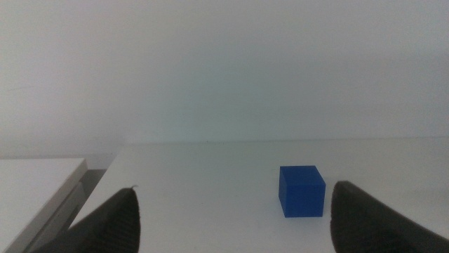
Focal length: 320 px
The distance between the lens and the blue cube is 41.3 centimeters.
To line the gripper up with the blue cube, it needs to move 9.8 centimeters to the right.
